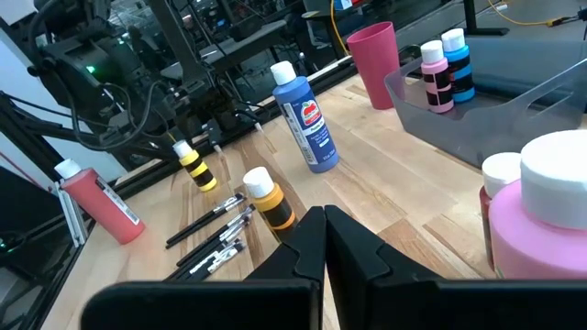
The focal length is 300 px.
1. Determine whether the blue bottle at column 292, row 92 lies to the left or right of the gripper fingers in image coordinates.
left
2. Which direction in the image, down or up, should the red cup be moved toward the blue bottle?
down
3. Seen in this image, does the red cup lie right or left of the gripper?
right
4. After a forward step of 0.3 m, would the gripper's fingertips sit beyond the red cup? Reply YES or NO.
NO
